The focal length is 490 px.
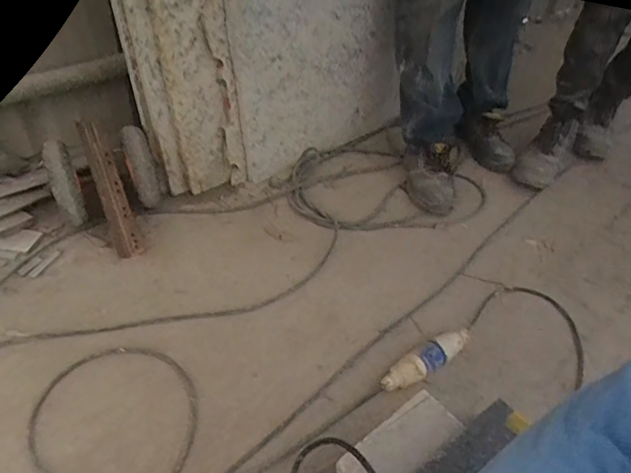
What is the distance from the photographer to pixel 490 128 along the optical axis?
4.611ft

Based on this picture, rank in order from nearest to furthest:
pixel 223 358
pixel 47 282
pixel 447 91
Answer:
pixel 223 358
pixel 47 282
pixel 447 91

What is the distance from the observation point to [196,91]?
1095 mm

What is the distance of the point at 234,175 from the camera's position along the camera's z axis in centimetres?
125.9

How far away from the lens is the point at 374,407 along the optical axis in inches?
32.72

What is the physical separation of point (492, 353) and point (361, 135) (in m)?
0.819

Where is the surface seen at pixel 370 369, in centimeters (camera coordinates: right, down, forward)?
(10.0, 24.3, 89.0)

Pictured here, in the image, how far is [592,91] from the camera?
1447mm

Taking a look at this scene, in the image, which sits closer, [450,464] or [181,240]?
[450,464]

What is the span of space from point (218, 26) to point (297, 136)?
14.11 inches

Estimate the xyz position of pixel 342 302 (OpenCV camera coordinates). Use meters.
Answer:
(0.054, 0.133, 0.989)

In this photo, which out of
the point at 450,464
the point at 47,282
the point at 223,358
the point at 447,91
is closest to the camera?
the point at 450,464

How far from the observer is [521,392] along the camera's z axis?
880 millimetres

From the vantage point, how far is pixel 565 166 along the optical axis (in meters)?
1.429

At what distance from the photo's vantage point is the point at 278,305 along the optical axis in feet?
3.233

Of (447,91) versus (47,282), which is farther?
(447,91)

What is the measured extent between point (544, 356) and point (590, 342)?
0.369 feet

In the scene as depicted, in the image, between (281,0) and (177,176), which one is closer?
(281,0)

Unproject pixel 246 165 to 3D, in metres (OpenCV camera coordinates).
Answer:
(-0.177, -0.184, 1.251)

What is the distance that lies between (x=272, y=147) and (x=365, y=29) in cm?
38.1

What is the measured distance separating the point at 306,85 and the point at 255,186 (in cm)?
28.9

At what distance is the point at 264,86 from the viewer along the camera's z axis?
1134mm

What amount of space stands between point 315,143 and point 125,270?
63.4cm
